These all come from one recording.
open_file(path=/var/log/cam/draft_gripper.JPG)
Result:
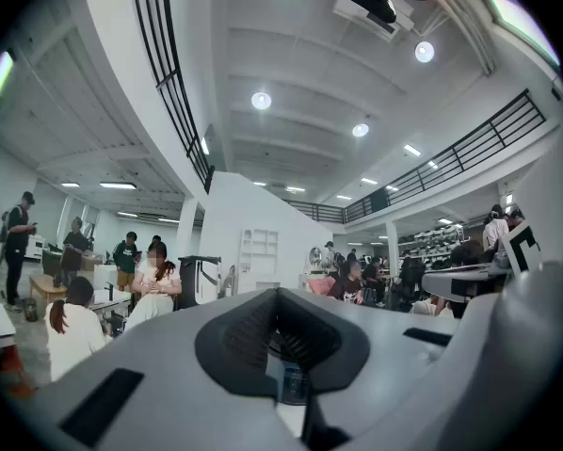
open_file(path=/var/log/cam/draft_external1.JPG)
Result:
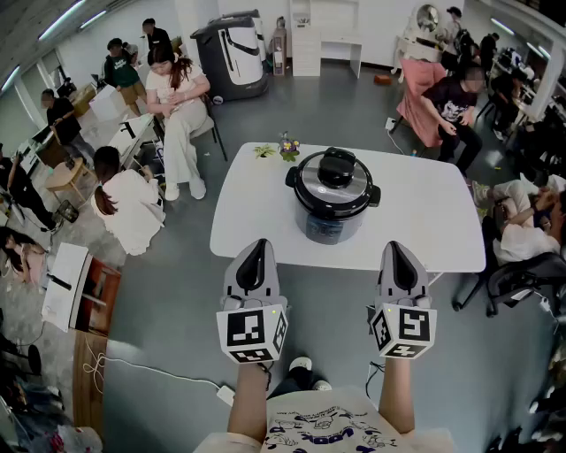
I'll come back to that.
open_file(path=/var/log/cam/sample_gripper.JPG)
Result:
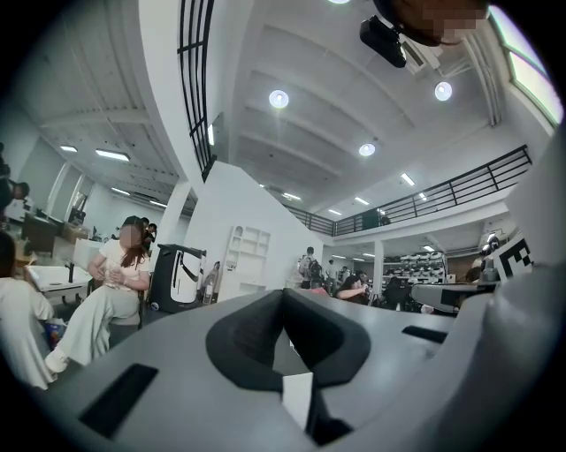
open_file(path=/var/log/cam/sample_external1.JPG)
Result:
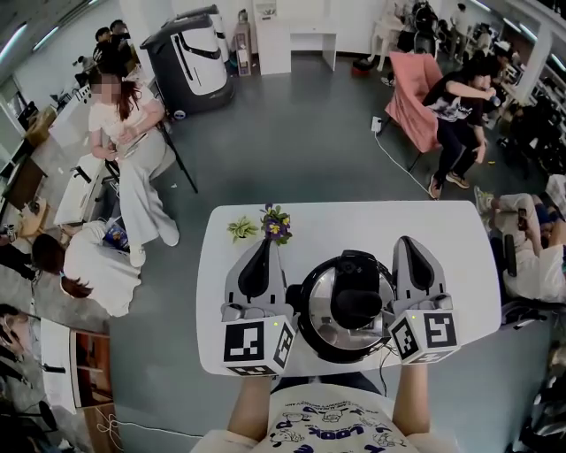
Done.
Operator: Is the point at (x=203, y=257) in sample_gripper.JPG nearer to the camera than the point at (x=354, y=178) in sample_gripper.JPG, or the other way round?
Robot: the point at (x=203, y=257) in sample_gripper.JPG
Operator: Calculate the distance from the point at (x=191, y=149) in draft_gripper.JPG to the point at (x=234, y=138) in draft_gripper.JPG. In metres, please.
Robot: 3.77 metres
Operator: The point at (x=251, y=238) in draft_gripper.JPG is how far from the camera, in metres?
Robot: 3.69 metres
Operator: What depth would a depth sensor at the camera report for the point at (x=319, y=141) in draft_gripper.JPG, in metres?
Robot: 5.75 metres
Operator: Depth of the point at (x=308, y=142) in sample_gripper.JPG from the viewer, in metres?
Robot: 5.30 metres
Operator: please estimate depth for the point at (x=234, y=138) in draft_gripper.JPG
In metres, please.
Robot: 5.58 metres
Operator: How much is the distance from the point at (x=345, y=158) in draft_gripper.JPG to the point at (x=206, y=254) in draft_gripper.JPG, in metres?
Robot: 7.40 metres
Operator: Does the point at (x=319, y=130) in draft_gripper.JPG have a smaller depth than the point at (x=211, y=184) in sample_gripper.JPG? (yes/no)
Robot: no
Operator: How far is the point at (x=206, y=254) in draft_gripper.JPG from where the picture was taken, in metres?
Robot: 3.49 metres
